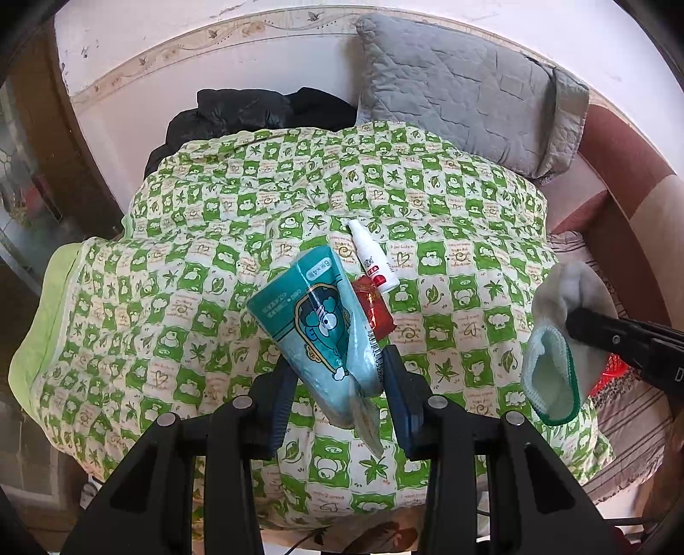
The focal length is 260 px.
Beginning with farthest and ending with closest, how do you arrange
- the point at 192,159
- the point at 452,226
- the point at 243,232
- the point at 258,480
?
the point at 192,159 → the point at 243,232 → the point at 452,226 → the point at 258,480

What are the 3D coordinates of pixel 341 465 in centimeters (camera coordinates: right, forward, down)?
(0.1, 18.4, 15.4)

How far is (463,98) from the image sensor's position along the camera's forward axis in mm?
469

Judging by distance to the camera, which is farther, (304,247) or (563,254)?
(563,254)

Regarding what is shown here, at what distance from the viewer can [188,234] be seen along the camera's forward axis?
0.358m

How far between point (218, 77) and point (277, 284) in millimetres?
845

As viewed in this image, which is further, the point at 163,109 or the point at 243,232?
the point at 163,109

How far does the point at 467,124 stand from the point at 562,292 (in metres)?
0.601

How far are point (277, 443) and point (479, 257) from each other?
32.3 cm

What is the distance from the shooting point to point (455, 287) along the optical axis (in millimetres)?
304

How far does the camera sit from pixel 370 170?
44.4cm

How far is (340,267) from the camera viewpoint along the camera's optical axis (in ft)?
0.387

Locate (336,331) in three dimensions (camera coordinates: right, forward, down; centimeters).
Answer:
(-0.2, 11.1, 2.0)

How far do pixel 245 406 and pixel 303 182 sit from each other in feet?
1.614

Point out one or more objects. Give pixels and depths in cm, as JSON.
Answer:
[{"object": "green-and-cream checked quilt", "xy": [449, 265], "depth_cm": 31.2}, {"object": "crumpled red foil wrapper", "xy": [376, 310], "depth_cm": 26.6}, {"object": "red-printed label", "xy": [373, 258], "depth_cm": 30.0}]

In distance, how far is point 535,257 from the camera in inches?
13.38

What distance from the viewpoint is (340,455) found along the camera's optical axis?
190 mm

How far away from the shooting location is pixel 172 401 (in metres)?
0.217
